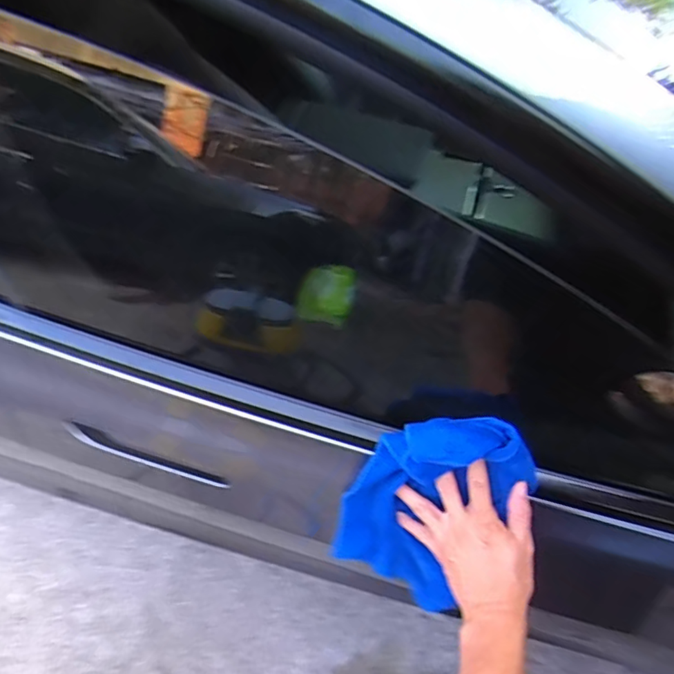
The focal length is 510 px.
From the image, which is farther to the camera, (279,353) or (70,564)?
(70,564)

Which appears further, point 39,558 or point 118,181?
point 39,558

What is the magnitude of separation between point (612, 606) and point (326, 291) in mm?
831

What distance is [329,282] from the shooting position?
4.051ft

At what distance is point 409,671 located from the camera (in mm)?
1241

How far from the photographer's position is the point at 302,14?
0.341 metres

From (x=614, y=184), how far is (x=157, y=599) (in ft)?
4.566

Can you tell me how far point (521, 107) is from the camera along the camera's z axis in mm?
333

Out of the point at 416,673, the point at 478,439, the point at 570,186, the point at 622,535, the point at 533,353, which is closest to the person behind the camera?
the point at 570,186

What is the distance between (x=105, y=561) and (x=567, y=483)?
1.255m

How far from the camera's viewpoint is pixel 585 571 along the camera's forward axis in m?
0.590

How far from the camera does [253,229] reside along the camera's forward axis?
1.212 meters

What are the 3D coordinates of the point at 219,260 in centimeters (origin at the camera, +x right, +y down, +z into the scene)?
(-27.1, -17.7, 117.9)

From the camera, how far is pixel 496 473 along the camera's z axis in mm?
512

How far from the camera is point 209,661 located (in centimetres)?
123.3

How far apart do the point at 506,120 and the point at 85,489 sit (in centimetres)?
101.0

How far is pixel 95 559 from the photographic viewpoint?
1.353 metres

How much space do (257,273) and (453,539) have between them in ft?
2.759

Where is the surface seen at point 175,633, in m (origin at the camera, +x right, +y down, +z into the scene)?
(-0.397, 0.731, 1.264)

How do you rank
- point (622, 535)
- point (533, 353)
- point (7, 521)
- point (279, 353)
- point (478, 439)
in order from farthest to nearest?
point (7, 521)
point (279, 353)
point (533, 353)
point (622, 535)
point (478, 439)

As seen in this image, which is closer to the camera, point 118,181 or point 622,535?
point 622,535

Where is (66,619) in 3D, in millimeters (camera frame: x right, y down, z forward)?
(-670, 699, 1270)

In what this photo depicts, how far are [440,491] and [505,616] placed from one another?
0.405 ft
